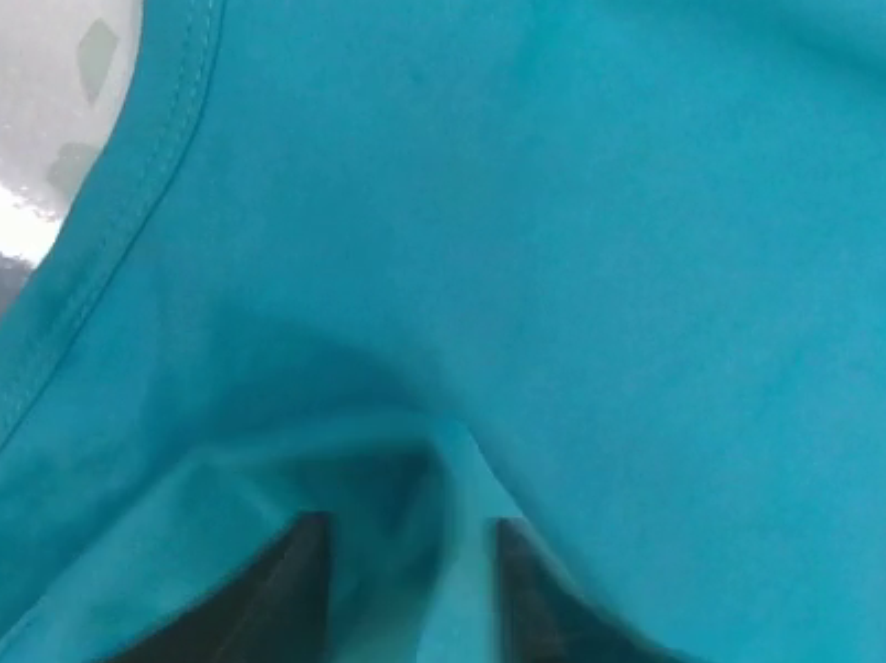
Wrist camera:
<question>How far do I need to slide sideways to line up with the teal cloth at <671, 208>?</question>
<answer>0.057 m to the right.</answer>
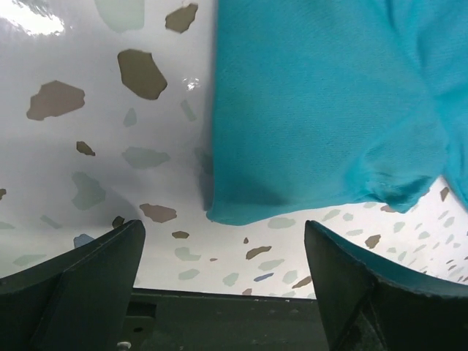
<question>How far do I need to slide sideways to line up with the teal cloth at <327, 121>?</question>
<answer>0.054 m to the right.</answer>
